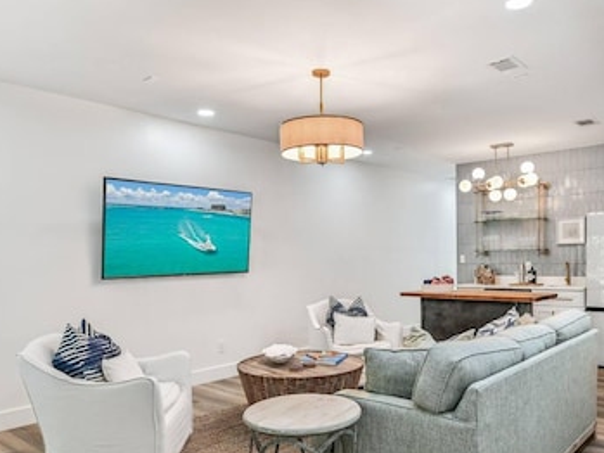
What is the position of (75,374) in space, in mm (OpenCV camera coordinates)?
(-1343, 896, 3223)

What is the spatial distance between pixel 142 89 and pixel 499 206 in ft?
16.6

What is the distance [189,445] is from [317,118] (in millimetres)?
2431

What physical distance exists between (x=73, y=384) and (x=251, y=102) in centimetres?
277

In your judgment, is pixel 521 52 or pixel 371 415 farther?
pixel 521 52

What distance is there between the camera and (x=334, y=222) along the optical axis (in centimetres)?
708

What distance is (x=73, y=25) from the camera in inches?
130

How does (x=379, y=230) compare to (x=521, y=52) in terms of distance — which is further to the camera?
(x=379, y=230)

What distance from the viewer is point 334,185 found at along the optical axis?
7.11 m

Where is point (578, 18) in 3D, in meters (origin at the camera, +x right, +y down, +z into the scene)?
(1.60, -1.19, 2.99)

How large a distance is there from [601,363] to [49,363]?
18.5ft

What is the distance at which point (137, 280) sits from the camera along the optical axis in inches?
199

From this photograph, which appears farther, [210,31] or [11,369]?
[11,369]

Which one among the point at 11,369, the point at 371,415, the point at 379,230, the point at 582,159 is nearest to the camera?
the point at 371,415

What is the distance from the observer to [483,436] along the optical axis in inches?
82.2

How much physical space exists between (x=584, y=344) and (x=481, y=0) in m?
2.19

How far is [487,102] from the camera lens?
4662 millimetres

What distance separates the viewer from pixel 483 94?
14.5ft

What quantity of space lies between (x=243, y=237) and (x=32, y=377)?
9.72 ft

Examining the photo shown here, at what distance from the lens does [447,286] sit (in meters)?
6.36

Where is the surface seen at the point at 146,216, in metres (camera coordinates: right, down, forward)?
(-1.41, -0.07, 5.02)

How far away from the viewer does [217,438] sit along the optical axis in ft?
12.4

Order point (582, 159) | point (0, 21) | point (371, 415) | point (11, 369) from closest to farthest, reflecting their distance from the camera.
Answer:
point (371, 415) < point (0, 21) < point (11, 369) < point (582, 159)
